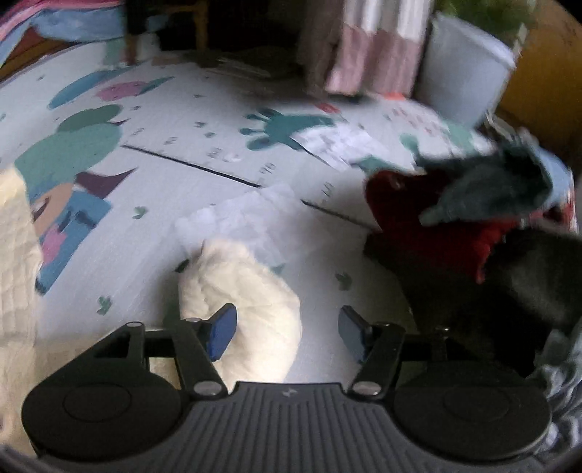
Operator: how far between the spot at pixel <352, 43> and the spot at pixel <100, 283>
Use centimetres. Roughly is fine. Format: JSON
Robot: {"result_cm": 56}
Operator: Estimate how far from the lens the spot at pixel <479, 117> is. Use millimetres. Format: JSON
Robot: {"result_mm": 729}
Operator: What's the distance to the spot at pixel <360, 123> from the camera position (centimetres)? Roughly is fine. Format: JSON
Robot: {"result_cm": 58}
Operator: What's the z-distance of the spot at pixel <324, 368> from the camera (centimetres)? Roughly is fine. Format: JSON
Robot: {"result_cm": 26}
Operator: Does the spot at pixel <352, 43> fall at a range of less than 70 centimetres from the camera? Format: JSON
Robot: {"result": true}
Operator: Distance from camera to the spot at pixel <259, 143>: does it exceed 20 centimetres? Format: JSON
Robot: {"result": true}
